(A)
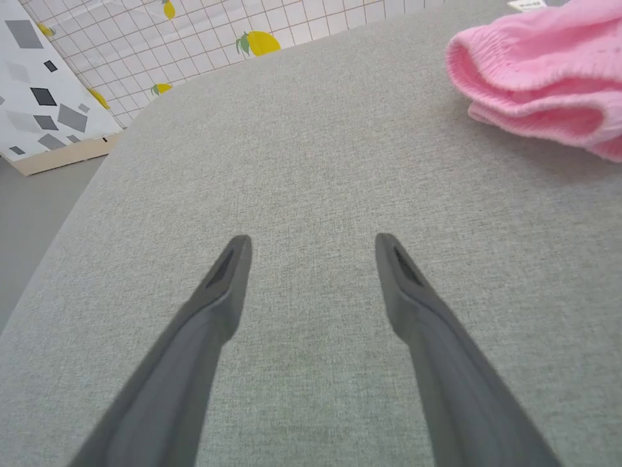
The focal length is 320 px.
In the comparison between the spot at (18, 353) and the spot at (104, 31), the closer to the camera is the spot at (18, 353).
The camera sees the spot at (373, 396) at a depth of 14.3 centimeters.
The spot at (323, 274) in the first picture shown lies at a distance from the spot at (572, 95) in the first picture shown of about 14.7 centimeters.
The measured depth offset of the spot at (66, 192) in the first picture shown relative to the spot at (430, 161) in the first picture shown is 90.7 centimeters.
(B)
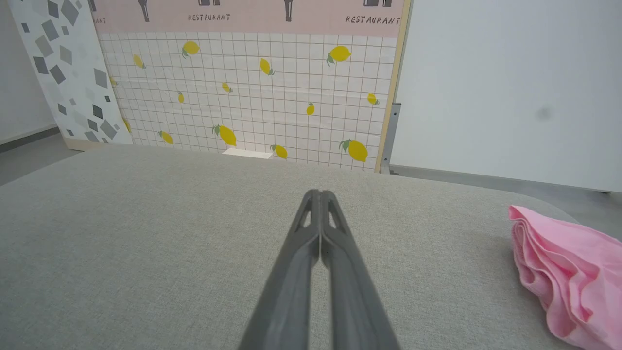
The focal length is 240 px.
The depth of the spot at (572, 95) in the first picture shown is 14.3 centimeters.
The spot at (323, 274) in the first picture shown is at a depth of 17.7 centimeters.
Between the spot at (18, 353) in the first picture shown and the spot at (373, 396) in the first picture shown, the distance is 25.2 centimeters.
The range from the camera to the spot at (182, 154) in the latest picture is 52.6 centimeters.
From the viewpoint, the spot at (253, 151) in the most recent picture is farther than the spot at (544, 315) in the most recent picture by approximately 87.7 centimeters.
